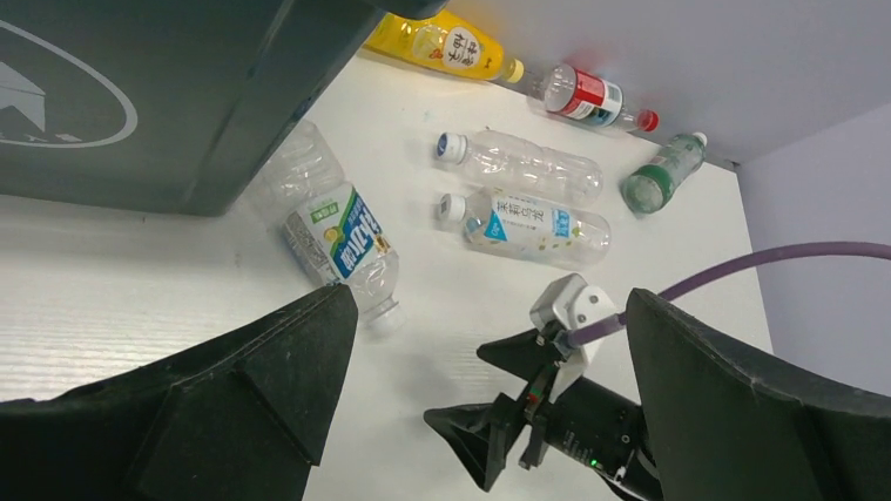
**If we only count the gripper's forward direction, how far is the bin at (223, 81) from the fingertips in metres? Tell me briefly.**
About 0.110 m along the axis.

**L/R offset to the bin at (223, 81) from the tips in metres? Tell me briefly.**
0.119 m left, roughly.

